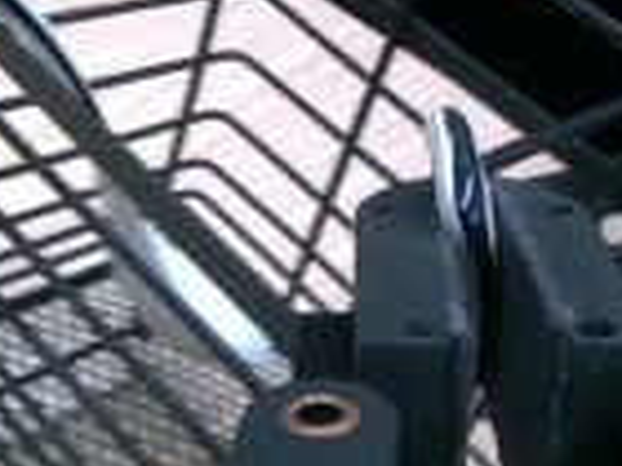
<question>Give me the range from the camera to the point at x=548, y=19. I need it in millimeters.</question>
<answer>About 1194 mm.</answer>
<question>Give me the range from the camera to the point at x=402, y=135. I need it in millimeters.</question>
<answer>About 411 mm.</answer>
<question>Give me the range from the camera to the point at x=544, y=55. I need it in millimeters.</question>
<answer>About 1214 mm.</answer>
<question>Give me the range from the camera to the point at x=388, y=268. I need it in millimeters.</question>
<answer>About 91 mm.</answer>
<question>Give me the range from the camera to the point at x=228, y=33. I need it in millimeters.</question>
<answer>About 425 mm.</answer>
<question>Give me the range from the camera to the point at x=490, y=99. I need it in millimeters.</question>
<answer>About 184 mm.</answer>
